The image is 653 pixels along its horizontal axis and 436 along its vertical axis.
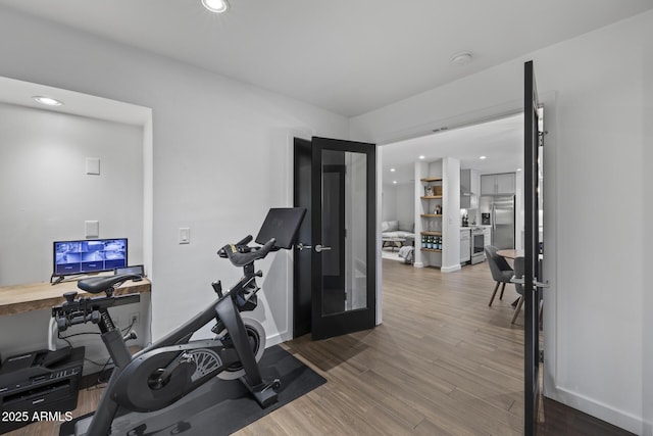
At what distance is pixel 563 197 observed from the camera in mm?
1937

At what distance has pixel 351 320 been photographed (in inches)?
122

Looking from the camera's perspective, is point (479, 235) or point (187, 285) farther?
point (479, 235)

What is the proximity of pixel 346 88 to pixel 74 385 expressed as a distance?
319 centimetres

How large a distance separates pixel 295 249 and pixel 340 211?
0.68 m

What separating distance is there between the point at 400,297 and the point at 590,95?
134 inches

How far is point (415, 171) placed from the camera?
7078 millimetres

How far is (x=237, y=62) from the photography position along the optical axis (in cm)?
224

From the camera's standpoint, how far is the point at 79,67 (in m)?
1.84

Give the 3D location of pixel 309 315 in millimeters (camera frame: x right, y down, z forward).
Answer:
(-196, 1128, 3168)

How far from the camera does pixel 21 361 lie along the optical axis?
6.07 ft

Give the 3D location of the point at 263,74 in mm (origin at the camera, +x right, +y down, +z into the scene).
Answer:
(-557, -1277, 2418)

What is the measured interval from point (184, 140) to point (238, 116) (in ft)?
1.81

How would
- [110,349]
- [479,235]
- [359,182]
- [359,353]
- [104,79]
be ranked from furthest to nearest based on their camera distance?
[479,235] > [359,182] > [359,353] > [104,79] > [110,349]

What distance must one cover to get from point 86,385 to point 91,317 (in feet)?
3.75

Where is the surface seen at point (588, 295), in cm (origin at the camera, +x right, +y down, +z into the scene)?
(179, 53, 186)

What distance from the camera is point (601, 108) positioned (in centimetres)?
179

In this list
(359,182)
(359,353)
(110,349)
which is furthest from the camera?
(359,182)

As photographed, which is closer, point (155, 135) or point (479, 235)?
point (155, 135)

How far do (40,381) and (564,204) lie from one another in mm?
3711

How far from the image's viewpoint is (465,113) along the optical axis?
2408 millimetres

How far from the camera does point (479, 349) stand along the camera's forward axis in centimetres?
274

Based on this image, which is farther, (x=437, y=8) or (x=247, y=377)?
(x=247, y=377)
